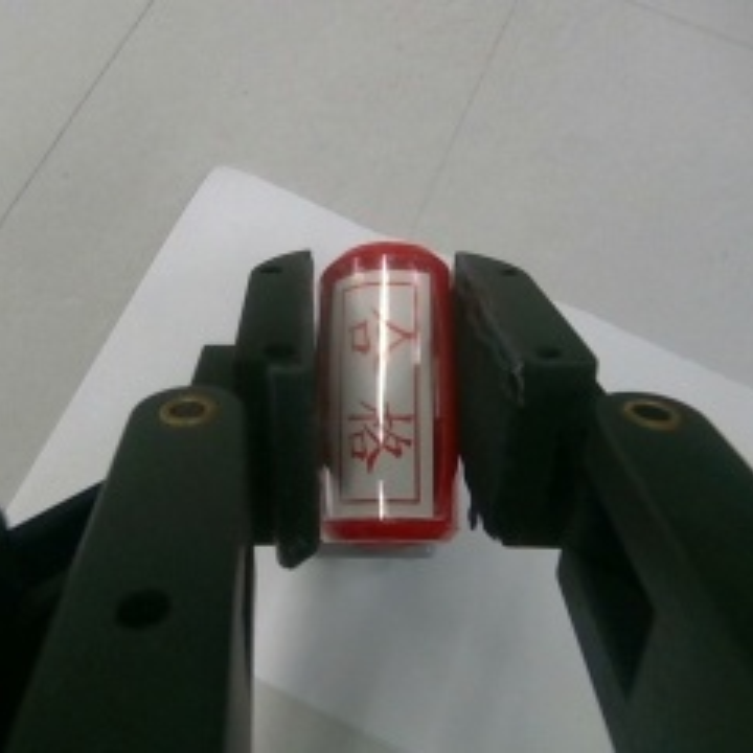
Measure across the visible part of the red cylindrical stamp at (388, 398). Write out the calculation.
True size: about 4.6 cm
Endpoints: (385, 242), (391, 540)
Size in pixels = sqrt((391 - 385)^2 + (540 - 242)^2) = 298 px
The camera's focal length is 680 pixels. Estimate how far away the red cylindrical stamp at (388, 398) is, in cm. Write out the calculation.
Distance = focal length * true size / size in pixels = 680 * 4.6 / 298 = 10.5 cm
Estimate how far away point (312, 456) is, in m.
0.09
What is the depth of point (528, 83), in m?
0.18
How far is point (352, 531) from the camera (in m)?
0.10
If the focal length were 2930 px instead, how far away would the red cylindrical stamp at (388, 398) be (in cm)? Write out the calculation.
Distance = focal length * true size / size in pixels = 2930 * 4.6 / 298 = 45.2 cm
